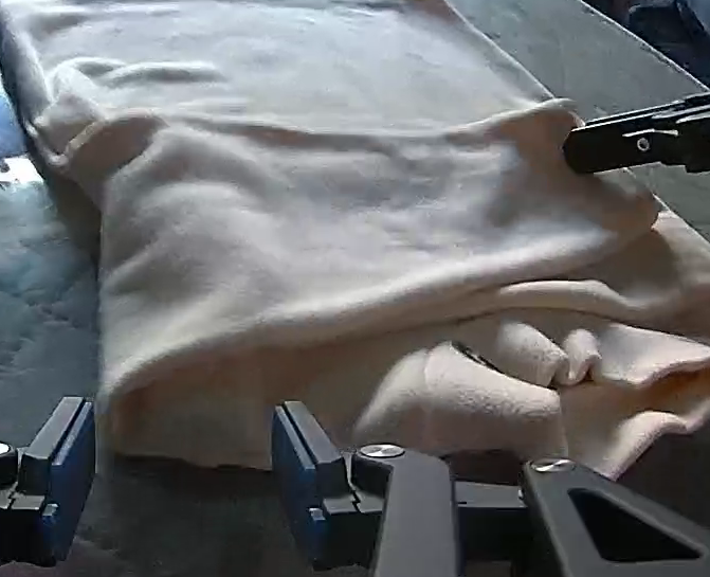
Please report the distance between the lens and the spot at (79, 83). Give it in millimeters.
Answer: 291 millimetres.
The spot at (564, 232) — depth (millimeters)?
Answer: 286 millimetres.
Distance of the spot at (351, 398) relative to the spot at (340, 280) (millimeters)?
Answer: 39 millimetres.
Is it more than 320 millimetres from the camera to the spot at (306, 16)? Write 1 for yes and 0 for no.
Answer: 1
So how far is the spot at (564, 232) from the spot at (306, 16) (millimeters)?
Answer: 210 millimetres.
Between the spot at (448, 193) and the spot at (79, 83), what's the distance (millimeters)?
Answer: 151 millimetres.
